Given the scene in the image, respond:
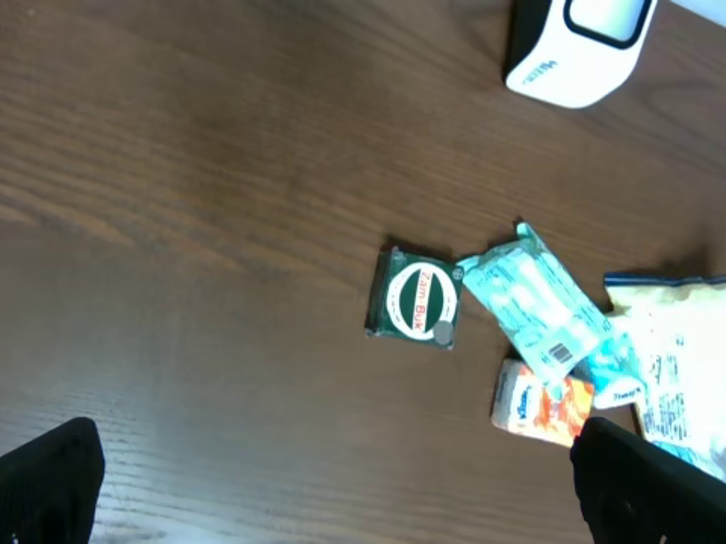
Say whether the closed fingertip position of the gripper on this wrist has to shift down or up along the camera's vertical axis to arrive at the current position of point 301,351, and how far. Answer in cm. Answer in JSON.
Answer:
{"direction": "down", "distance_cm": 2.4}

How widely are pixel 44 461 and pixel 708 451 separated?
496 millimetres

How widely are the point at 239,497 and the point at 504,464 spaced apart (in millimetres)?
215

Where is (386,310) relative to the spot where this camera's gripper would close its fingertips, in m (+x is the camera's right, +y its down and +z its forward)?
(0.023, -0.006, 0.260)

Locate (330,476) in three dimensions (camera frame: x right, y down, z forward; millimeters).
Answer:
(-24, 150, 357)

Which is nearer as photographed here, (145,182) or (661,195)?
(145,182)

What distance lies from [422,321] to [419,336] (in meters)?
0.011

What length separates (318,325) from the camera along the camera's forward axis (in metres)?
0.360

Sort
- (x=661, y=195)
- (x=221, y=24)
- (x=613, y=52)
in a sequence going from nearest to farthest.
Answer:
(x=221, y=24)
(x=613, y=52)
(x=661, y=195)

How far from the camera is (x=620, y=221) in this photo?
46.6cm

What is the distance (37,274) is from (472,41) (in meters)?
0.377

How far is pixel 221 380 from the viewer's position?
13.12 inches

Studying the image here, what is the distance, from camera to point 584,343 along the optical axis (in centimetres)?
38.4

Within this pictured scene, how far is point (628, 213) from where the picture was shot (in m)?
0.470

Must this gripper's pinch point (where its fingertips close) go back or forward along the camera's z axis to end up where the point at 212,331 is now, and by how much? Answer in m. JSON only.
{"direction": "forward", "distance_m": 0.238}

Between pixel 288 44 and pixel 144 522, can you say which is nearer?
pixel 144 522

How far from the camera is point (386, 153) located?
1.264 feet

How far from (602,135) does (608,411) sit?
25.1 cm

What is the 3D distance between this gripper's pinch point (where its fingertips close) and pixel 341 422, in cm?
27.8

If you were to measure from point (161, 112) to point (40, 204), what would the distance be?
9.9 centimetres

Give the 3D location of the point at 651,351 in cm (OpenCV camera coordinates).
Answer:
(24.1, 6.7, 42.4)

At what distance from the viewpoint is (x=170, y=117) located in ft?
1.083

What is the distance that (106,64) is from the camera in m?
0.317

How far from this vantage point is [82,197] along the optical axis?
30.8 cm

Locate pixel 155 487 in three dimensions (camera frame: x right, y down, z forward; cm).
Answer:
(-13.8, 14.3, 31.5)

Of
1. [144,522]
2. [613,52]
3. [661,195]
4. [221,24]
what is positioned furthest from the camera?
[661,195]

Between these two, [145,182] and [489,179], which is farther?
[489,179]
